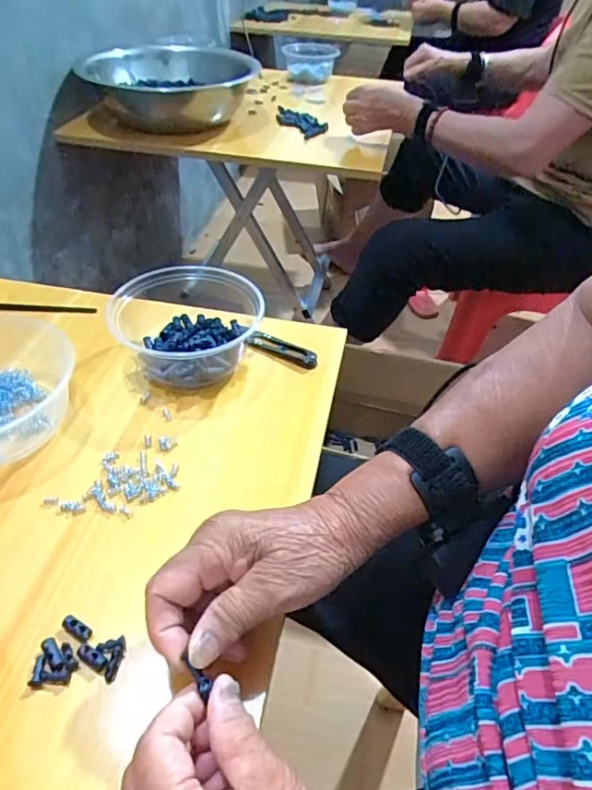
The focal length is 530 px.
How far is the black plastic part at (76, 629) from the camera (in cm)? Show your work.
Edge pixels: (63, 620), (90, 638)
Real size ≈ 2.0 cm
Size in pixels = √((90 − 63)² + (638 − 620)²) = 32 px
Depth = focal length × real size ÷ size in pixels = 530 × 2.0 ÷ 32 = 33.1 cm
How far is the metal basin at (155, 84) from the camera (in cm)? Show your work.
Edge pixels: (73, 70), (260, 70)
Real size ≈ 34.0 cm
Size in pixels = 260 − 73 = 187 px
Depth = focal length × real size ÷ size in pixels = 530 × 34.0 ÷ 187 = 96.4 cm
